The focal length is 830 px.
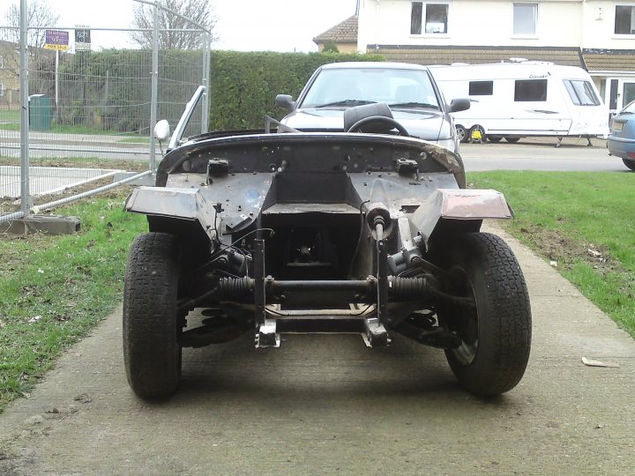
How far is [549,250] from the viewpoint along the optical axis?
8094mm

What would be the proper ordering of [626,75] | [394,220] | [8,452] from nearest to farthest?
1. [8,452]
2. [394,220]
3. [626,75]

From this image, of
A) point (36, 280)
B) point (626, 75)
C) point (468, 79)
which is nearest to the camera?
point (36, 280)

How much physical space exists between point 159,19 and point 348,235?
7.52 metres

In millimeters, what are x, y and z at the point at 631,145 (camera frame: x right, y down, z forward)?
(5743, -1683, 15188)

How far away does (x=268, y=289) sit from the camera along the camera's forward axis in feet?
12.9

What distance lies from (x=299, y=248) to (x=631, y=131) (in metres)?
12.0

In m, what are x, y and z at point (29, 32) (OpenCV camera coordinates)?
(-2.94, -2.10, 8.49)

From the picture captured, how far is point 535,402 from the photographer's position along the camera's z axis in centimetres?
416

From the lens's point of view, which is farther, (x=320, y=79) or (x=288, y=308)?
(x=320, y=79)

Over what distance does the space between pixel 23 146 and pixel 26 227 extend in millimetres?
807

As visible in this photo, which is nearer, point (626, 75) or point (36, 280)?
point (36, 280)

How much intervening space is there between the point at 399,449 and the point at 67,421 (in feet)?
5.10

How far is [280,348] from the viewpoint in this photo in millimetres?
5199

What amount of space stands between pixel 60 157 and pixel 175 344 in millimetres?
6595

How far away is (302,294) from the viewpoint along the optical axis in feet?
13.1

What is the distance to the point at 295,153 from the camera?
4.80m

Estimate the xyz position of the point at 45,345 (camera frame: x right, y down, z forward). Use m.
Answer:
(-1.61, 0.64, 4.91)

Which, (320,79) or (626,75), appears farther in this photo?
(626,75)

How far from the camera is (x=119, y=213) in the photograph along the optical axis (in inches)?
363

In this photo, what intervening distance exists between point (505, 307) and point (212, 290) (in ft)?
4.60

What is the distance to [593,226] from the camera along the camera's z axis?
890 centimetres

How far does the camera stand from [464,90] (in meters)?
27.3
